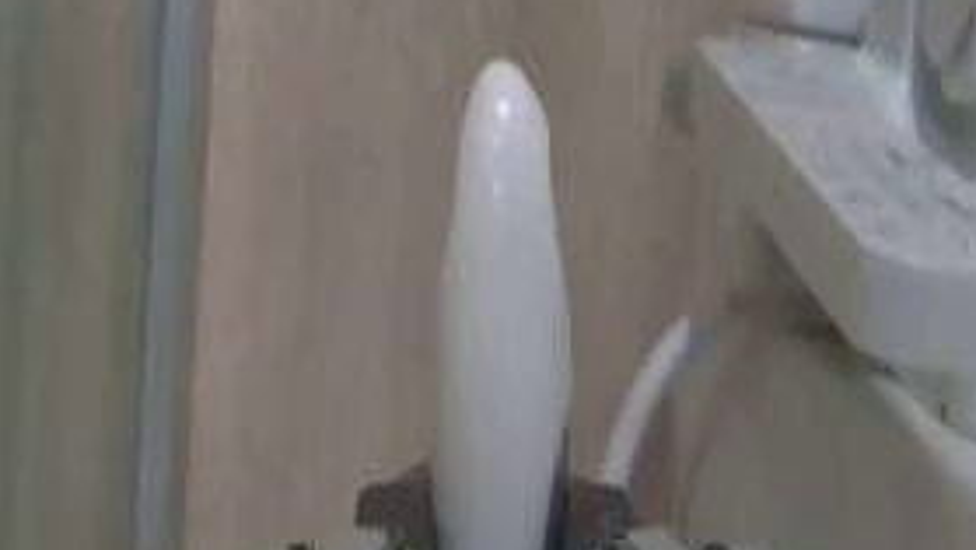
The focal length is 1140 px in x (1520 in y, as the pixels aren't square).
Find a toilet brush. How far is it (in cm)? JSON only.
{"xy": [498, 324], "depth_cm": 18.4}
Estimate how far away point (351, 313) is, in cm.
85.4
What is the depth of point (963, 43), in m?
0.508
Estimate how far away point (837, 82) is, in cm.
55.9
